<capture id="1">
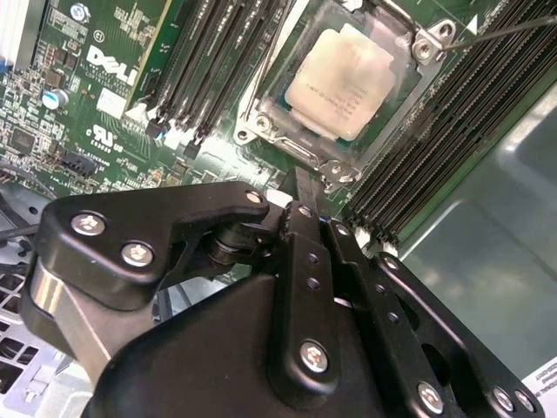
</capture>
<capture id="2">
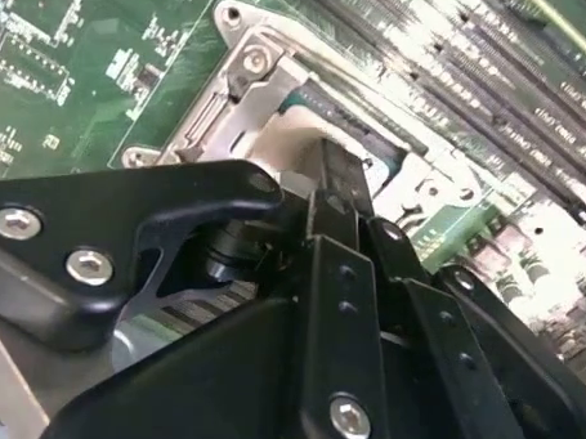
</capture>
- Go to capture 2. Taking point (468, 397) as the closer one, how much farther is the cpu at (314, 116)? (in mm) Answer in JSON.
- {"estimate_mm": 76}
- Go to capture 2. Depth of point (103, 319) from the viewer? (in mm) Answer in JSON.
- {"estimate_mm": 70}
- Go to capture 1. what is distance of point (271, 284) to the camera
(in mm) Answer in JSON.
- {"estimate_mm": 86}
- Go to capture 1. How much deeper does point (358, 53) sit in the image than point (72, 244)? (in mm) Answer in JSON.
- {"estimate_mm": 96}
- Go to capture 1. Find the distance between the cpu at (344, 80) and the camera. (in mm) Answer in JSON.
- {"estimate_mm": 165}
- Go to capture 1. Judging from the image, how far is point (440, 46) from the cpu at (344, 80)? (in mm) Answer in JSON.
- {"estimate_mm": 48}
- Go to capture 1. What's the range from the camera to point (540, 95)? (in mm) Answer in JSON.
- {"estimate_mm": 174}
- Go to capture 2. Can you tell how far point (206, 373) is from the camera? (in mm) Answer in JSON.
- {"estimate_mm": 69}
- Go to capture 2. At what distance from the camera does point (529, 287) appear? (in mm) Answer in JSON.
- {"estimate_mm": 190}
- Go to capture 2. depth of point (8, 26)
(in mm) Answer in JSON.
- {"estimate_mm": 147}
